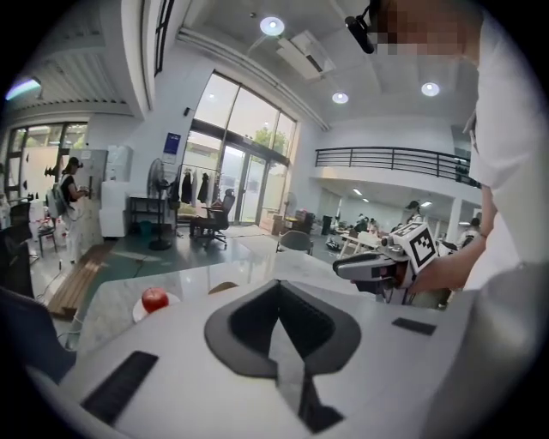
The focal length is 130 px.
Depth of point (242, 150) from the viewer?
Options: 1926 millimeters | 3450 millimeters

3450 millimeters

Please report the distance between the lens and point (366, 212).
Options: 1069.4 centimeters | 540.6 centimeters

540.6 centimeters

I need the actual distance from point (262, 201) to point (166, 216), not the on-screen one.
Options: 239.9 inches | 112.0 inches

112.0 inches

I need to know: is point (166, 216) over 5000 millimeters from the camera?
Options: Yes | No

No

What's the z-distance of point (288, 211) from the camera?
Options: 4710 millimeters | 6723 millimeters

4710 millimeters

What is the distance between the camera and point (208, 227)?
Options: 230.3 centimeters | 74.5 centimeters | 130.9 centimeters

230.3 centimeters

